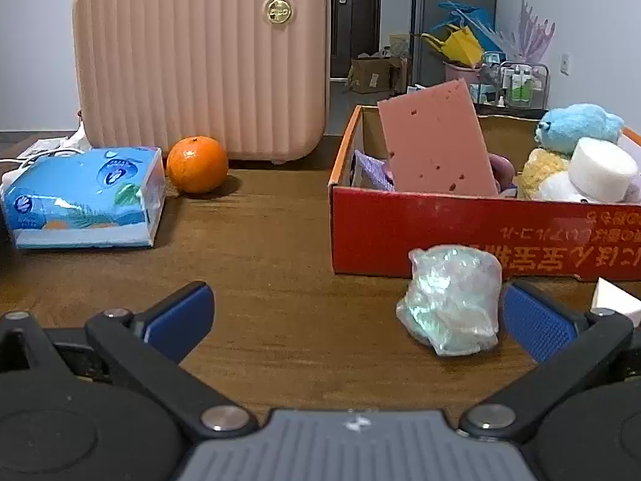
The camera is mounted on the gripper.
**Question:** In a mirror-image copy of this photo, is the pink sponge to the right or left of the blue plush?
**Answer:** Right

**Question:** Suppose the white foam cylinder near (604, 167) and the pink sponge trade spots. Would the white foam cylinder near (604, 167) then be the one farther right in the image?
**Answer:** No

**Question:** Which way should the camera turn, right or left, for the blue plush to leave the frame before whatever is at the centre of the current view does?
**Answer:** Left

